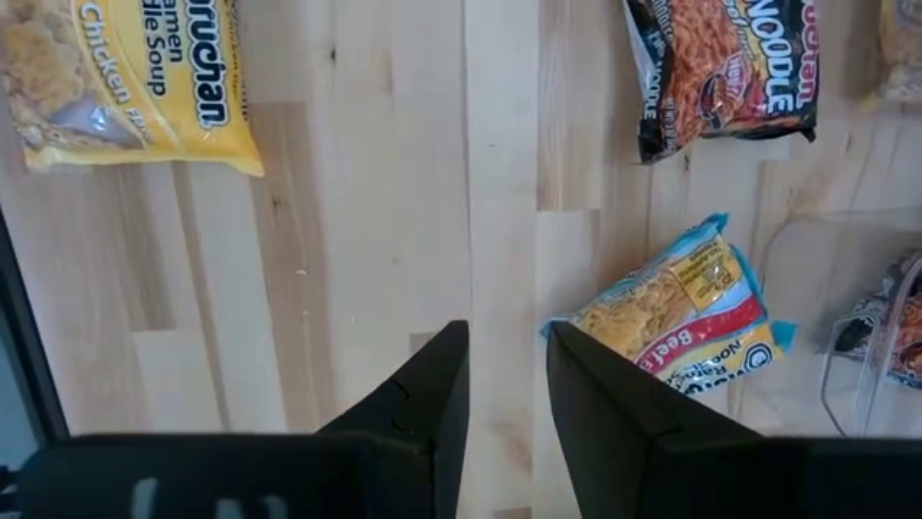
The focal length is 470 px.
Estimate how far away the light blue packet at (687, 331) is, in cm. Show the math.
Real size ~ 9.0 cm
Endpoints: (645, 265), (722, 384)
Size in the image = sqrt((722 - 645)**2 + (384 - 265)**2) = 142 px
Depth = focal length * real size / size in the image = 470 * 9.0 / 142 = 29.8 cm
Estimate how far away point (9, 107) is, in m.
0.23
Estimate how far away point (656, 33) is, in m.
0.26
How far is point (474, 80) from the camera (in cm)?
28.2
